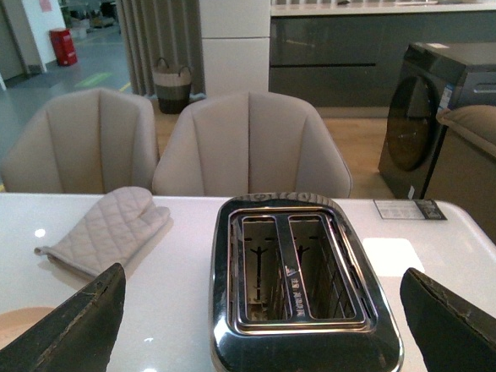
left/right shift for the toaster @ (303, 329) = 4 centimetres to the right
the toaster @ (303, 329) forward separation from the jaw tips along the approach axis = 10 centimetres
